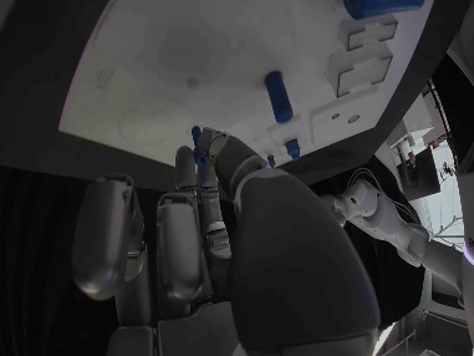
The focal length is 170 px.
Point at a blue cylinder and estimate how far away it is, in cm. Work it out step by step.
Pixel: (281, 107)
Edges: (271, 72), (285, 121)
Apparent span = √((285 - 271)² + (121 - 72)²) = 51 px
Physical span ≈ 4.0 cm
Depth = focal length · physical span / apparent span = 170 · 4.0 / 51 = 13.3 cm
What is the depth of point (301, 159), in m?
0.407
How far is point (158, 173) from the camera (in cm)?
27.9
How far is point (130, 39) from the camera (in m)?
0.068
